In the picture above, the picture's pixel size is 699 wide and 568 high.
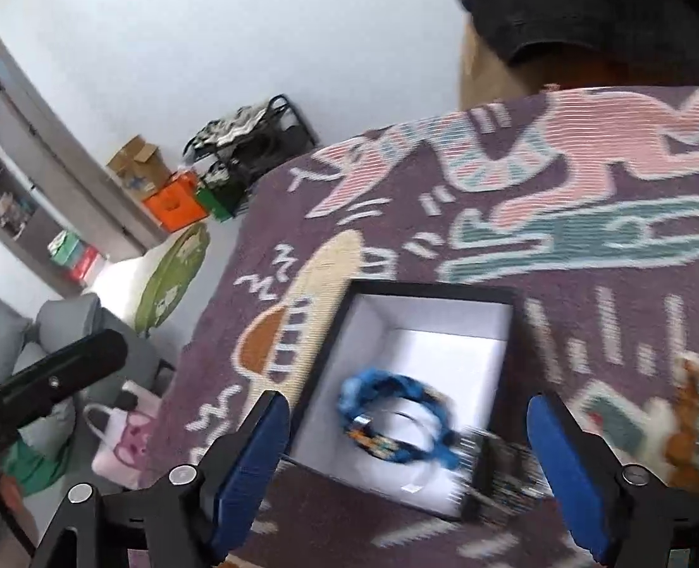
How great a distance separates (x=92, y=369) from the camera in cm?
13.5

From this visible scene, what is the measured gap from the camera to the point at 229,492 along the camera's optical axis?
77mm

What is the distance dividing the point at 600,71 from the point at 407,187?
1.202 ft

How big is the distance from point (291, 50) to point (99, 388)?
5.207 feet

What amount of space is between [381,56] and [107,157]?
1966 millimetres

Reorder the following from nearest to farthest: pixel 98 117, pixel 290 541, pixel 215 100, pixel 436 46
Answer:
pixel 290 541
pixel 436 46
pixel 215 100
pixel 98 117

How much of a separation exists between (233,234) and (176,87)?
89.3 cm

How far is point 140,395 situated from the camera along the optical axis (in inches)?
51.04

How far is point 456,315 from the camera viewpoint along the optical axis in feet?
0.728

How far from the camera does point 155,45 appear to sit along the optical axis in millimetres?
1553

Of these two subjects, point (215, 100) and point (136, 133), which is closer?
point (215, 100)

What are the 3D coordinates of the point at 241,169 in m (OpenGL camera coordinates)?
(-0.556, 0.577, -1.870)

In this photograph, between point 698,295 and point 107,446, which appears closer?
point 698,295

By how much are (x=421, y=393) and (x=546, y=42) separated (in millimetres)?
442

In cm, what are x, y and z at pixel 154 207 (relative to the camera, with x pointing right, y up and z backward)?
(-134.6, 51.6, -238.8)

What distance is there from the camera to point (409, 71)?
1487 mm

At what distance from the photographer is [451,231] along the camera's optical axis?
30.5cm

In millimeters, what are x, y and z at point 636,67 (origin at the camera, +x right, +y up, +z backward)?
(380, 310, -367)

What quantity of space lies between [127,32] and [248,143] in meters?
0.997

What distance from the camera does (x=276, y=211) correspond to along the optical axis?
44.5 cm

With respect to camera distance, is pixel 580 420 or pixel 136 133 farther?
pixel 136 133

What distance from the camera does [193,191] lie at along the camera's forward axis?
2.249 metres

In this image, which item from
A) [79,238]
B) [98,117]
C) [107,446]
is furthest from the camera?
[79,238]
